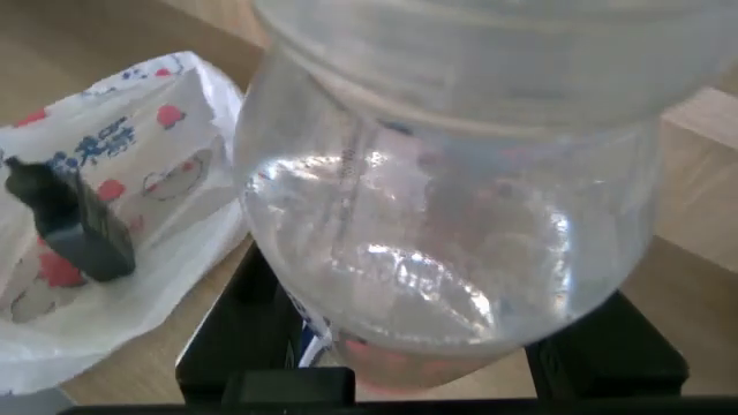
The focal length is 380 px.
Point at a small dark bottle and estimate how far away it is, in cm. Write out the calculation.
Location: (81, 229)
Edges: (44, 239), (93, 194)
Span in the image = sqrt((93 - 44)^2 + (239 - 194)^2) = 67 px
True span: about 5.4 cm
Depth = focal length * true span / span in the image = 380 * 5.4 / 67 = 30.6 cm
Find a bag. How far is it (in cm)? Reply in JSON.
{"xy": [140, 131], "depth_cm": 39.1}
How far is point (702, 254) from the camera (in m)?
0.389
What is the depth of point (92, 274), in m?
0.333
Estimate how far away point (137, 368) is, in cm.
32.8
